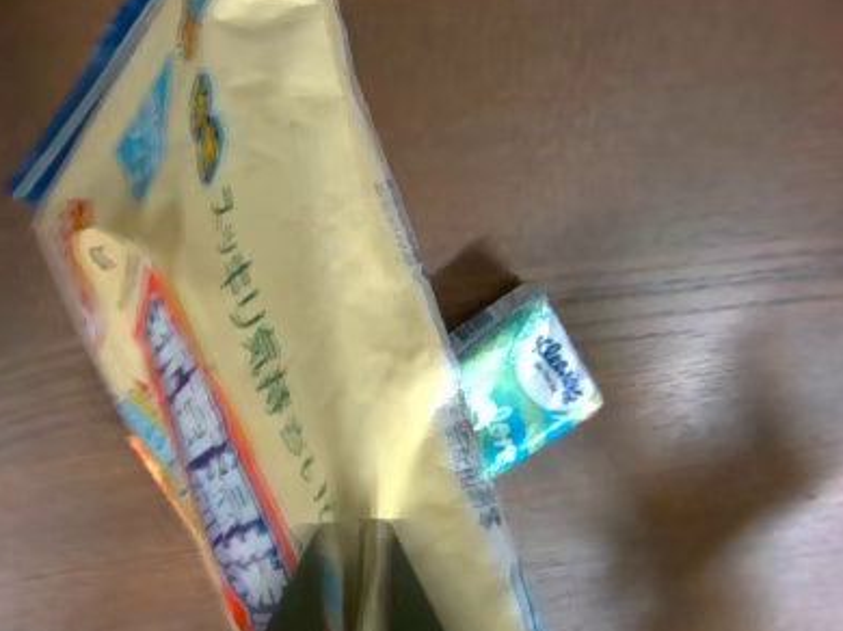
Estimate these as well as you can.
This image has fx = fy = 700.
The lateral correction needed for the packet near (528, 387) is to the right.
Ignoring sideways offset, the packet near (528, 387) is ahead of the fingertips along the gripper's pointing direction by 6 in.
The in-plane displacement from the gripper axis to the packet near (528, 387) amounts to 2 in right and 3 in down.
